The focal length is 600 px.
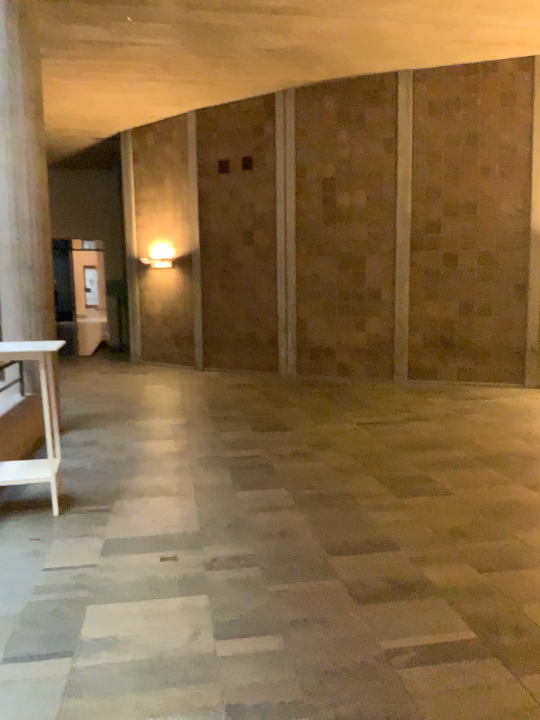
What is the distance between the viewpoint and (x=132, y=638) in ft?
8.82

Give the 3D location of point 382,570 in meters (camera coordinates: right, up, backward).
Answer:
(0.62, -1.20, -3.29)

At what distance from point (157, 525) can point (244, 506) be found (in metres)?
0.65

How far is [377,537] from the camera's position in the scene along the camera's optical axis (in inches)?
147

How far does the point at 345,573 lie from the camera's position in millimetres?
3268

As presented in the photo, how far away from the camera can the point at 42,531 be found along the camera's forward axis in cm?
385

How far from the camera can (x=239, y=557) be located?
3484 millimetres

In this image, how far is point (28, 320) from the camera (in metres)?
4.34

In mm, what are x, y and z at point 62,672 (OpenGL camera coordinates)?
(-847, -1311, -2461)

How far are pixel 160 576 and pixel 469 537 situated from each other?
1.89 meters

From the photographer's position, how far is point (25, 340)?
4.33 meters

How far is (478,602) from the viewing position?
2947 mm

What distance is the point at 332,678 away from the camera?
2.40 metres

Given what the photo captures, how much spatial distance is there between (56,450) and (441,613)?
2.89 metres

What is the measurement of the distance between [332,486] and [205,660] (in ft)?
7.49

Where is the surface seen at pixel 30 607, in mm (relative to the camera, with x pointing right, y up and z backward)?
(-1174, -1260, -2965)
